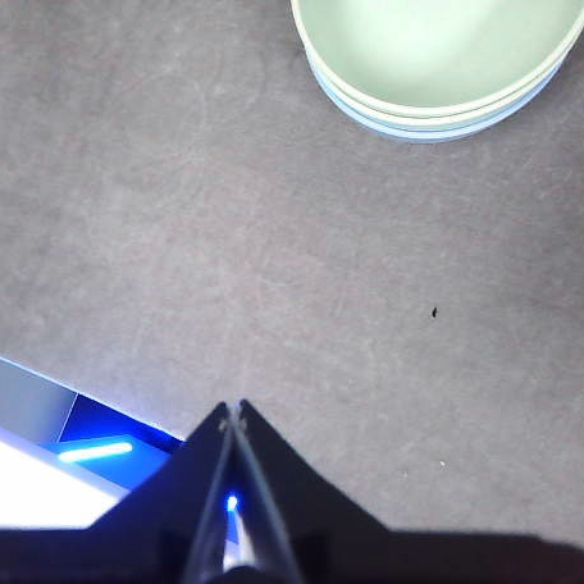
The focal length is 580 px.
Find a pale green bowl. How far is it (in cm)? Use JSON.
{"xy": [410, 58], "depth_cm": 34.8}
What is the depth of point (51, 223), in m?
0.399
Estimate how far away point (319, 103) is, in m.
0.362
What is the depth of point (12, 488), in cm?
39.1
